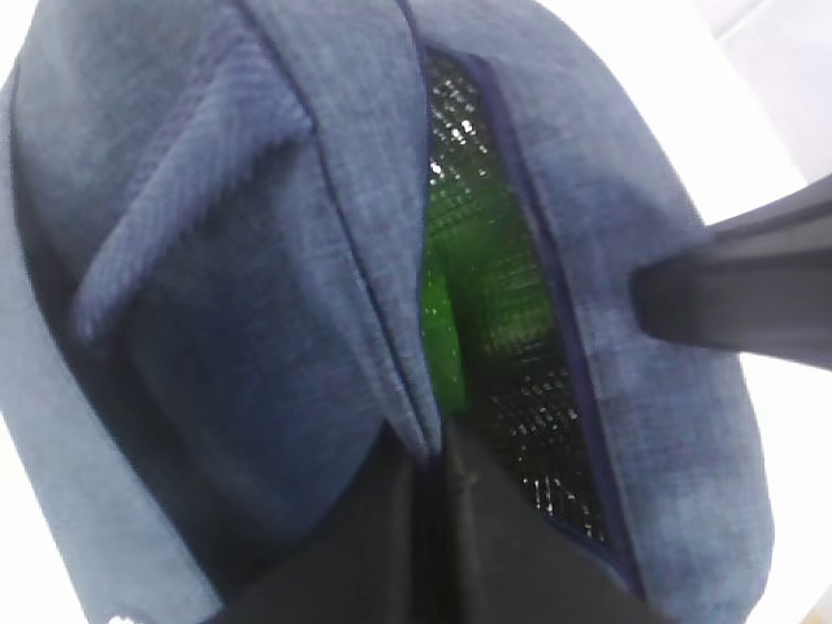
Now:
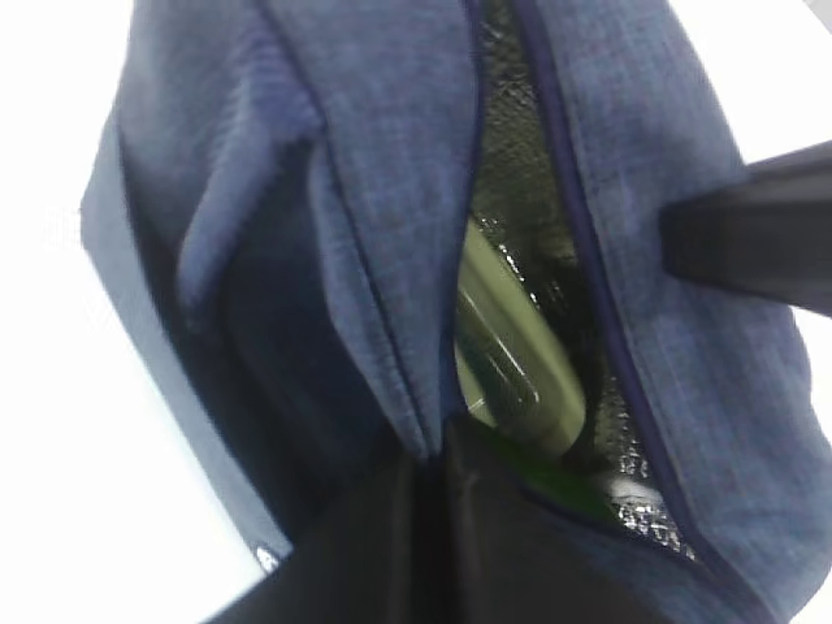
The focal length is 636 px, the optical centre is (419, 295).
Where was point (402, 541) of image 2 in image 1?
on the gripper
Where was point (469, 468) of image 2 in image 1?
on the gripper
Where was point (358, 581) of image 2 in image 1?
on the gripper
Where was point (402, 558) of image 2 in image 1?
on the gripper
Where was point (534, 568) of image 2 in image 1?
on the gripper
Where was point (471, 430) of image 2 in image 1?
on the gripper
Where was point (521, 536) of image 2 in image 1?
on the gripper
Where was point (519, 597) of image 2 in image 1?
on the gripper
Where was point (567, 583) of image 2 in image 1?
on the gripper
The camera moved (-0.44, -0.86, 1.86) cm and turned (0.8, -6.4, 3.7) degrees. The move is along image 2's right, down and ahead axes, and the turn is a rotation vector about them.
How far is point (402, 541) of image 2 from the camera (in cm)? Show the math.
In image 1: it moves with the camera, so can't triangulate
Depth ~ 7.7 cm
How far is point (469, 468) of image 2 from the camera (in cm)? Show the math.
In image 1: it moves with the camera, so can't triangulate
Depth ~ 9.4 cm
